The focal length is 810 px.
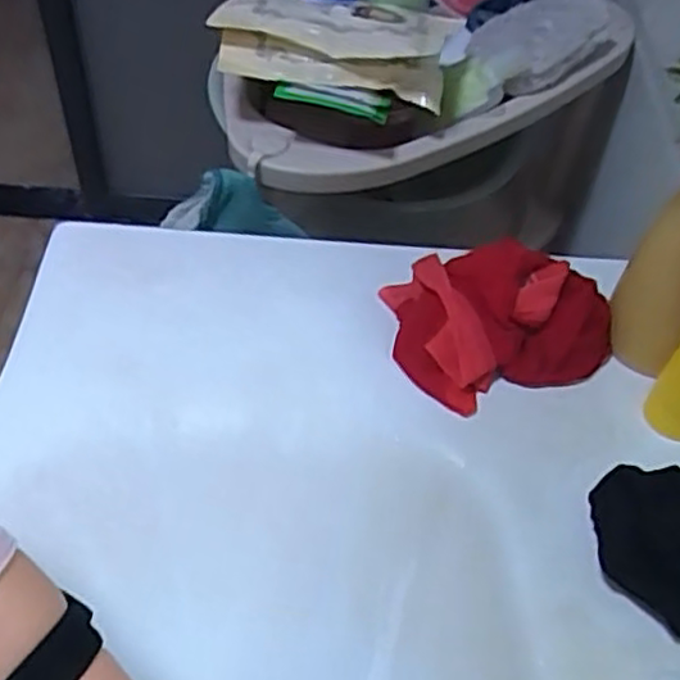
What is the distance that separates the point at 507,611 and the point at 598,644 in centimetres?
4.6

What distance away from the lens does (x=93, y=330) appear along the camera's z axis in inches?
19.44

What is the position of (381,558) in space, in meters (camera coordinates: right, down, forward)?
(0.023, 0.122, 0.442)

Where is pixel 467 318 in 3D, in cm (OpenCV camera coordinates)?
(7.4, -1.1, 48.0)

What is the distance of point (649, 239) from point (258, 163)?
281 mm

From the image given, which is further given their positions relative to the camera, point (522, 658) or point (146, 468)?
point (146, 468)

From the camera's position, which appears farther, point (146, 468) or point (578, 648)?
point (146, 468)

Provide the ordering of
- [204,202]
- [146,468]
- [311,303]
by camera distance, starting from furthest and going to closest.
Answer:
[204,202], [311,303], [146,468]

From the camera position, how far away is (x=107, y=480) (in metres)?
0.449

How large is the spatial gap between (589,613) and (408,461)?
0.414ft

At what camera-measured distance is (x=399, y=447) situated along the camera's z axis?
1.543 feet

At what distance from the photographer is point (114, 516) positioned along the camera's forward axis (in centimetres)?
44.4

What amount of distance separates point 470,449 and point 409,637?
0.110m

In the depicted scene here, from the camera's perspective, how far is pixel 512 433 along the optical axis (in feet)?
1.534

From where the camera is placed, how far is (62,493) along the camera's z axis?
0.441m

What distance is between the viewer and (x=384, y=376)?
49.5cm

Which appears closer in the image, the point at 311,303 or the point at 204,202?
the point at 311,303

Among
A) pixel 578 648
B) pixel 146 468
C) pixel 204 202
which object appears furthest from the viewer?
pixel 204 202

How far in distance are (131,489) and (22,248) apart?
1.490 metres

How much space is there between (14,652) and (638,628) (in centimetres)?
29.1

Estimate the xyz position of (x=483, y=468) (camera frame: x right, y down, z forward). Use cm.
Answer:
(8.0, 7.3, 45.5)

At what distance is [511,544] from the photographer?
0.428 meters

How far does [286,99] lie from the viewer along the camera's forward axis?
23.61 inches
